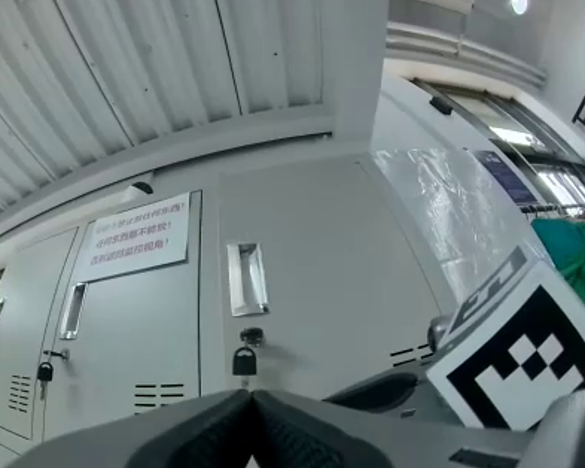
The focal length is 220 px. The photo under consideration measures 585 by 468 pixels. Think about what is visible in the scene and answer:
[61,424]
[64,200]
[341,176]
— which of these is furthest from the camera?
[64,200]

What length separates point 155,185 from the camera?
1123 millimetres

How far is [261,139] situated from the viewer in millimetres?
1242

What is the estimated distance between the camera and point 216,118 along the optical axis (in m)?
1.275

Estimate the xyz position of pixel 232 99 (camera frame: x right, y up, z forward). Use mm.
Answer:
(-312, 794, 1213)

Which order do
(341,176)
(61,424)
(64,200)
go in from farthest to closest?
(64,200) > (341,176) > (61,424)

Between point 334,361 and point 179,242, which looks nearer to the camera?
point 334,361

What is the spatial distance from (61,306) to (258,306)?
33.6 centimetres

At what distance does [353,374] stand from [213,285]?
19.4cm

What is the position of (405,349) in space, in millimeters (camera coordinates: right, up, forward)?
(128, -119, 219)

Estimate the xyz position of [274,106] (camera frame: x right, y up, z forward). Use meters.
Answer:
(-0.085, 0.776, 1.317)

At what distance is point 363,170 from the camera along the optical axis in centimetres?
40.0

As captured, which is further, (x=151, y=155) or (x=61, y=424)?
(x=151, y=155)

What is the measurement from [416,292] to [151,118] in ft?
4.939

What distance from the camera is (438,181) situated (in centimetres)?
52.3

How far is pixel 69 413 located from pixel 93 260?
0.252 meters

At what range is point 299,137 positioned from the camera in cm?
133.3

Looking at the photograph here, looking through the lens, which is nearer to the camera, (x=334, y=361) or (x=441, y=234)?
(x=334, y=361)

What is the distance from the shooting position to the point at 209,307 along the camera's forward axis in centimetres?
24.7

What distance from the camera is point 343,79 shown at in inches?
41.51

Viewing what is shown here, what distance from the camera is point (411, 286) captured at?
0.264 m

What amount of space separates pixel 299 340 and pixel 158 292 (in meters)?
0.195

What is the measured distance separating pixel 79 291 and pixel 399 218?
51.6 centimetres
